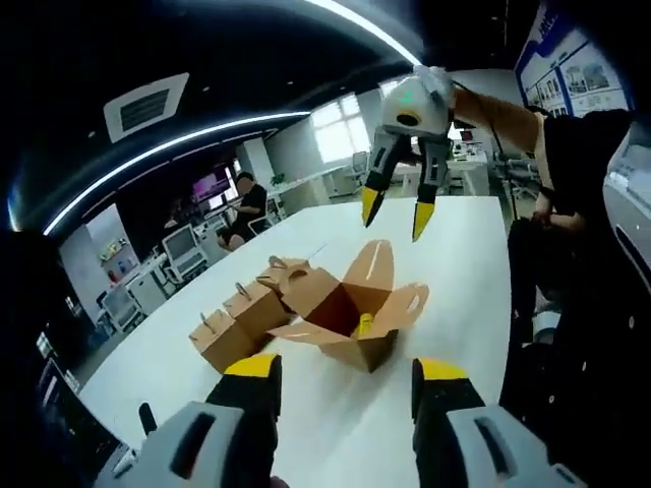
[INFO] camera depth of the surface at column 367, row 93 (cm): 377.2
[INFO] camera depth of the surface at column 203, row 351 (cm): 29.1
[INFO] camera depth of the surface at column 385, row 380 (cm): 26.2
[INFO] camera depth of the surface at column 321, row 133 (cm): 488.4
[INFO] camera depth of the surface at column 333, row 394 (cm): 26.4
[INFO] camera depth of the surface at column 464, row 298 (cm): 34.3
